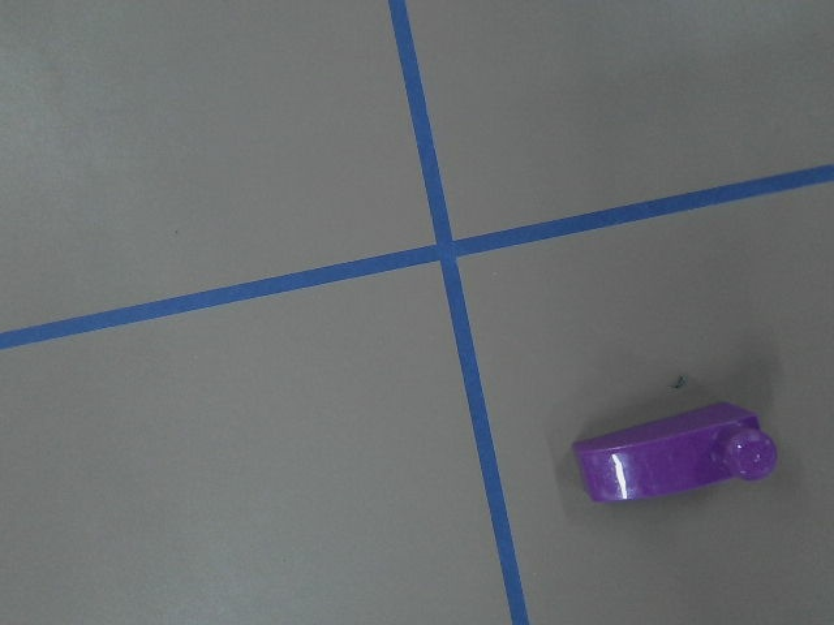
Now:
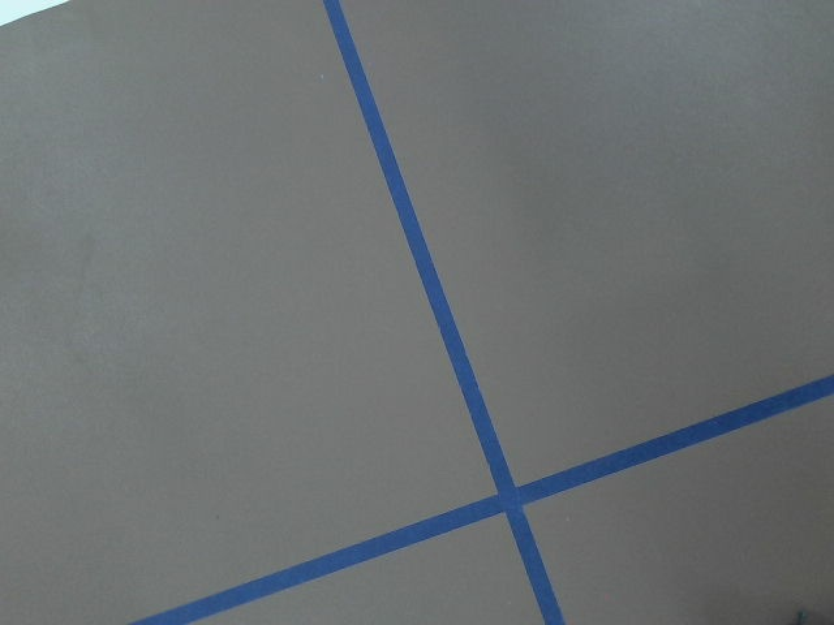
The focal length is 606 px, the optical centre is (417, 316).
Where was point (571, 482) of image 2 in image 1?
[504, 242]
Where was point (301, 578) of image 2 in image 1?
[250, 294]
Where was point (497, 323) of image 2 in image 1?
[461, 85]
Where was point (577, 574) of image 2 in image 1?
[494, 322]
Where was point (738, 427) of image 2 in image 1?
[664, 213]
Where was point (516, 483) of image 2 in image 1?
[454, 237]
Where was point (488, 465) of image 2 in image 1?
[431, 217]
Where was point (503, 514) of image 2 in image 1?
[438, 263]
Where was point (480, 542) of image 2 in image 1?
[413, 283]
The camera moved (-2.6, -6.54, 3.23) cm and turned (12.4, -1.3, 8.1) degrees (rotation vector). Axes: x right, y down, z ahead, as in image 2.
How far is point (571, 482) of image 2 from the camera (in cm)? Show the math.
Same point in image 1: (504, 242)
Lens distortion: small
With the camera's turn undone = (504, 242) rotated by (-12.4, 1.3, -8.1) degrees = (516, 361)
Parallax in y = 361 - 482 = -121 px
Pixels from centre = 361 - 316 = 45 px
Depth = (focal length * move down - pixels from centre * move ahead) / parallax = (606 * (-6.54) - 45 * 3.23) / (-121) = (-3963.24 - 145.35) / (-121) = -4108.59 / (-121) = 34.0 cm
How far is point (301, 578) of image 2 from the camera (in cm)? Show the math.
Same point in image 1: (250, 294)
Lens distortion: small
With the camera's turn undone = (250, 294) rotated by (-12.4, 1.3, -8.1) degrees = (269, 449)
Parallax in y = 449 - 578 = -129 px
Pixels from centre = 449 - 316 = 133 px
Depth = (focal length * move down - pixels from centre * move ahead) / parallax = (606 * (-6.54) - 133 * 3.23) / (-129) = (-3963.24 - 429.59) / (-129) = -4392.83 / (-129) = 34.1 cm
